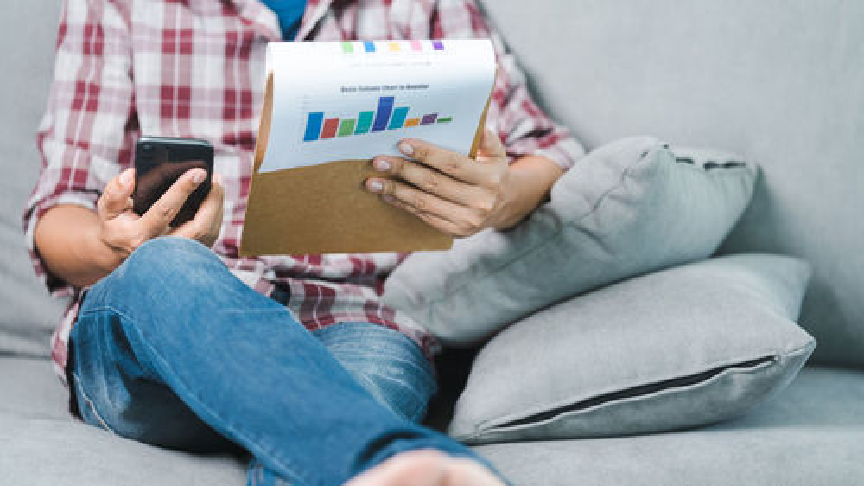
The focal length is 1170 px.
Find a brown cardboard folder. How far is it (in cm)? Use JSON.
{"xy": [327, 208], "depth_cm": 113.6}
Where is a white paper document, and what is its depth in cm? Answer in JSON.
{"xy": [374, 97], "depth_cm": 102.9}
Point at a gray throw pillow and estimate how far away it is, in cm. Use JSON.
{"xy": [578, 237], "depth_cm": 123.1}
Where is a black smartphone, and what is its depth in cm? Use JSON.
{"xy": [168, 170], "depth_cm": 109.3}
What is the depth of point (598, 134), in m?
1.508
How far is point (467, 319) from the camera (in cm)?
131.8
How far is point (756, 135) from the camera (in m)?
1.429
